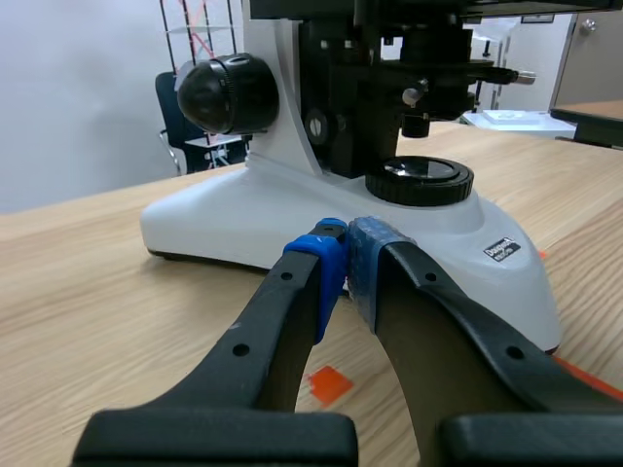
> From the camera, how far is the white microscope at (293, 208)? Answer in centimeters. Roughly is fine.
Maybe 25 cm.
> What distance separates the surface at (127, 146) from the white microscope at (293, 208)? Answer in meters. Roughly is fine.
Around 1.62 m.
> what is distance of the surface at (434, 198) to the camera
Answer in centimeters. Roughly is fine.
About 21 cm.
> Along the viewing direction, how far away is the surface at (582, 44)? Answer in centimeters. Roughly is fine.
The camera is 262 cm from the surface at (582, 44).
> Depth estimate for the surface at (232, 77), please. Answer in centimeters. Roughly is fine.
Maybe 24 cm.
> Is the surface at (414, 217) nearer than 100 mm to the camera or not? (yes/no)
no
